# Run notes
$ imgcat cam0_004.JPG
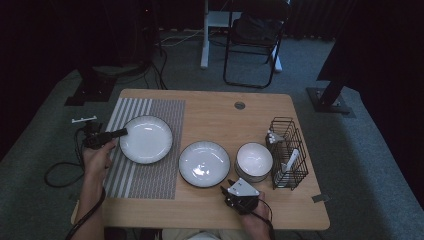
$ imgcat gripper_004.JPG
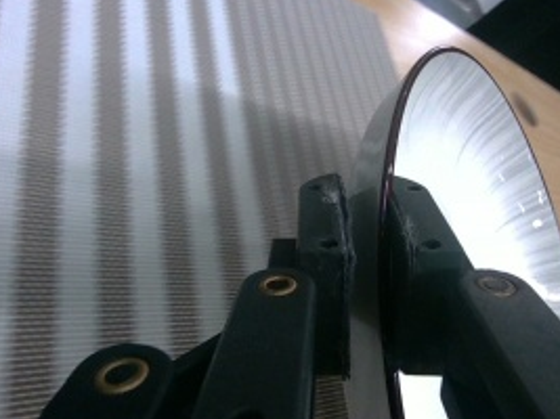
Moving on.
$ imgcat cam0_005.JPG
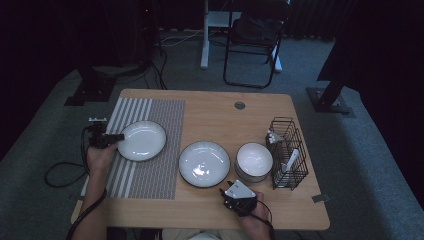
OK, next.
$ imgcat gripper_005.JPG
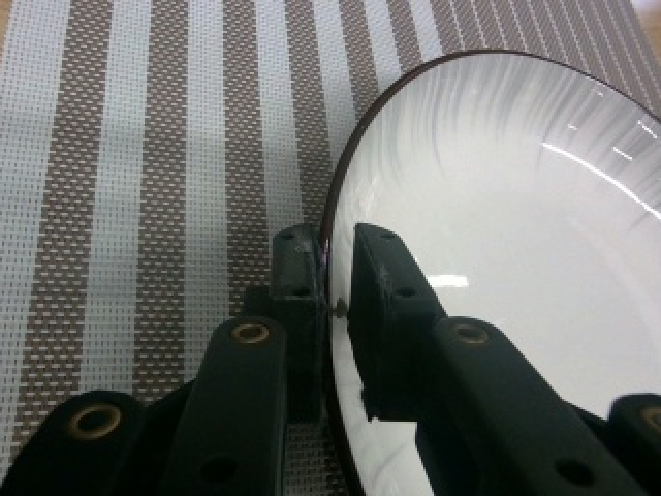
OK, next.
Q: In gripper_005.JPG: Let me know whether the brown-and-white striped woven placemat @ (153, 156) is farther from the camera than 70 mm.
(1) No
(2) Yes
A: (2) Yes
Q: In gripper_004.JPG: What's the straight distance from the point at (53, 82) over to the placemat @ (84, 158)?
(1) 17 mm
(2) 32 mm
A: (2) 32 mm
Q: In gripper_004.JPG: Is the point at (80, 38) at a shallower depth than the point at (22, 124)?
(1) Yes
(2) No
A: (2) No
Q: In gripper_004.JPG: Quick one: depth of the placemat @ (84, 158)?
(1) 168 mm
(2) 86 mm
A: (1) 168 mm
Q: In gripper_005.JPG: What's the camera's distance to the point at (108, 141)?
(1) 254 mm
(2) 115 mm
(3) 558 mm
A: (2) 115 mm
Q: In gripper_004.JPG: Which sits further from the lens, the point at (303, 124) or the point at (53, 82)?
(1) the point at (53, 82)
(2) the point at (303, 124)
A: (2) the point at (303, 124)
